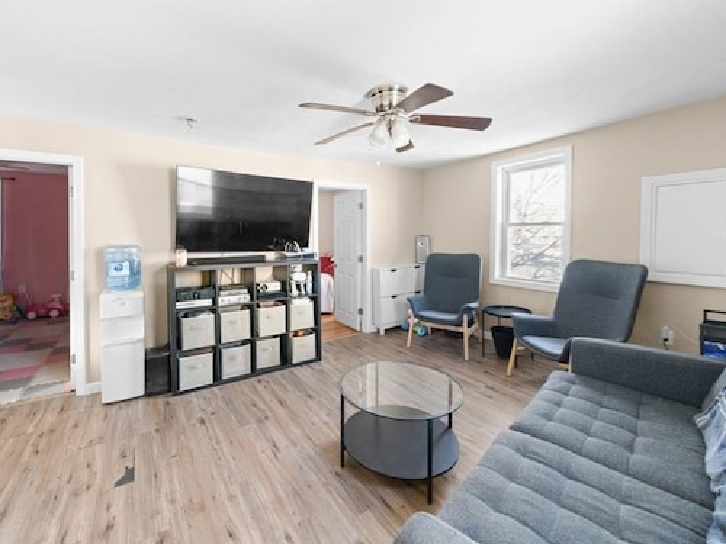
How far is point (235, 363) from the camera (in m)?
3.055
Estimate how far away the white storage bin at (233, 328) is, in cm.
306.4
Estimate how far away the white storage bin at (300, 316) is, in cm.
342.2
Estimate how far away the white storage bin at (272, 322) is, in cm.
323.8
